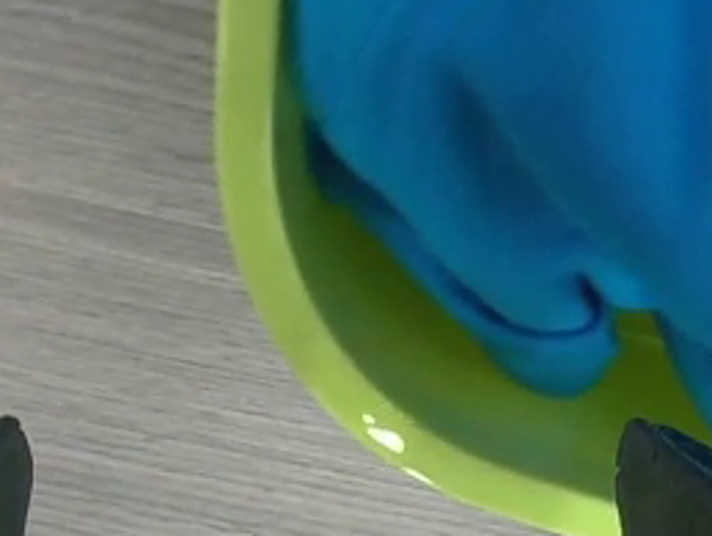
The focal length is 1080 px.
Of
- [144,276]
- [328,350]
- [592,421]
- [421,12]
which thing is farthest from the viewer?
[144,276]

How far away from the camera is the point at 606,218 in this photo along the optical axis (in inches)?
5.07

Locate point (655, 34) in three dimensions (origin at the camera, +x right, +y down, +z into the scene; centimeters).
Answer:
(3.2, -2.5, 11.6)

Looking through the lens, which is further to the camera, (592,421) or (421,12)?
(592,421)

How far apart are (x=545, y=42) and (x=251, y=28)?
0.047 m

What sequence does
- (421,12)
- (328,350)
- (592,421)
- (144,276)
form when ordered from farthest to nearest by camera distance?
(144,276) > (592,421) > (328,350) > (421,12)

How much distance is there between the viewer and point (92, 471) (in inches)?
10.05

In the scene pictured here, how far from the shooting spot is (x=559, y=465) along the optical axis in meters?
0.173

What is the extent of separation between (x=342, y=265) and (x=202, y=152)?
2.82 inches

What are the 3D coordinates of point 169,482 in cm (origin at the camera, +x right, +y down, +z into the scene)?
(-4.5, 5.1, 25.6)

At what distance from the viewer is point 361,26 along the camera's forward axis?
0.138 meters

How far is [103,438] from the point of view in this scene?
253 mm

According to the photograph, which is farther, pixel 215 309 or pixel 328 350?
pixel 215 309

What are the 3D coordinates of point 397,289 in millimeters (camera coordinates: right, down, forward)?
(7, 4, 188)

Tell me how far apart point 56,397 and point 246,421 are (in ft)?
0.147

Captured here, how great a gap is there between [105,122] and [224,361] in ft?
0.196

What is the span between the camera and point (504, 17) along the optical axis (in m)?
0.123

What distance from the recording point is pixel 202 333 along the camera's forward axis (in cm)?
24.6

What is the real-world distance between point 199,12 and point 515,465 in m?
0.119

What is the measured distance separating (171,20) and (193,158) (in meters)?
0.029

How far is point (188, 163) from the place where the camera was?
0.237 m

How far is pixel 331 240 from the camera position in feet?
0.581

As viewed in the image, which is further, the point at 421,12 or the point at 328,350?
the point at 328,350
